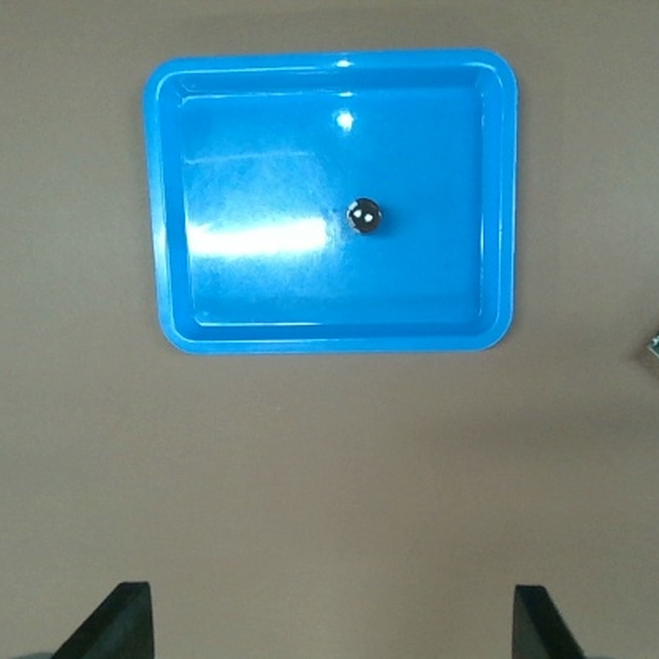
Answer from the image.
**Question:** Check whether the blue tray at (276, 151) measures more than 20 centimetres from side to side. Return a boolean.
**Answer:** True

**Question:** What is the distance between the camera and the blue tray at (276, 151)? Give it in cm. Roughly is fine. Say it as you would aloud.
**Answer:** Fifty-seven centimetres.

